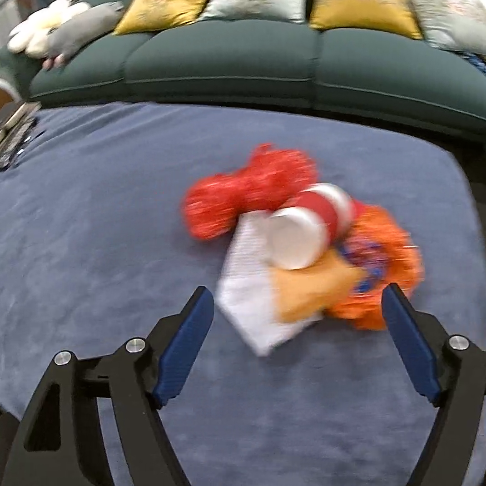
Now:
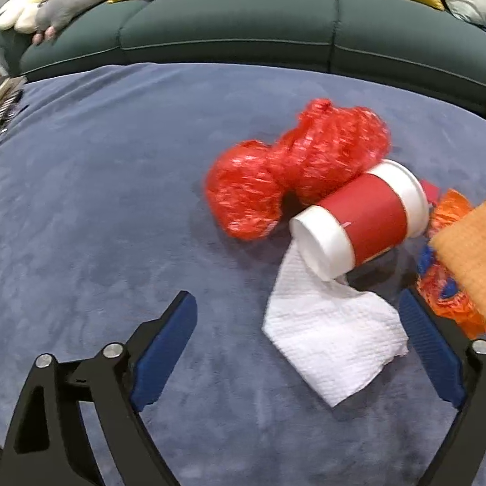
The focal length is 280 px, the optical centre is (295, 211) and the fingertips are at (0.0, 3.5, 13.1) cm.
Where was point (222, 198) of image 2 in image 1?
[193, 214]
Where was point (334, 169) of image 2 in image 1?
[270, 194]
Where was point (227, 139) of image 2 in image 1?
[204, 171]
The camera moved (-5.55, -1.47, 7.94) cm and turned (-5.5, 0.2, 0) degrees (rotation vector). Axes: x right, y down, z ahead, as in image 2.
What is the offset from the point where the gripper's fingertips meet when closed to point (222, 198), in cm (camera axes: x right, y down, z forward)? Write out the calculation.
Same point in image 1: (193, 214)
Lens distortion: too large to triangulate
Estimated depth: about 20.8 cm
Right of the camera = (x - centre x) * depth / focal length = (222 - 295) * 20.8 / 280 = -5.4 cm
Down from the camera = (y - centre y) * depth / focal length = (198 - 211) * 20.8 / 280 = -1.0 cm
From the fingertips = (right, down, depth) - fingertips = (-5.4, -1.0, 20.8) - (0.0, 3.5, 13.1) = (-5.4, -4.5, 7.7) cm
If I closed now, would that point be between the fingertips? no
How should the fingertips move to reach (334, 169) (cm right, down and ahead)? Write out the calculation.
Same point in image 1: (270, 194)
Lens distortion: small
Without the rotation = (270, 194) rotated by (5.5, -0.2, 0) degrees = (269, 167)
Parallax in x = 269 - 334 = -65 px
Pixels from centre = 269 - 295 = -26 px
Depth = (focal length * move right - pixels from centre * move ahead) / parallax = (280 * (-5.55) - (-26) * 7.94) / (-65) = (-1554 - (-206.44)) / (-65) = -1347.56 / (-65) = 20.7 cm
Right of the camera = (x - centre x) * depth / focal length = (334 - 295) * 20.7 / 280 = 2.9 cm
Down from the camera = (y - centre y) * depth / focal length = (169 - 211) * 20.7 / 280 = -3.1 cm
From the fingertips = (right, down, depth) - fingertips = (2.9, -3.1, 20.7) - (0.0, 3.5, 13.1) = (2.9, -6.6, 7.6) cm
If I closed now, would that point be between the fingertips? no
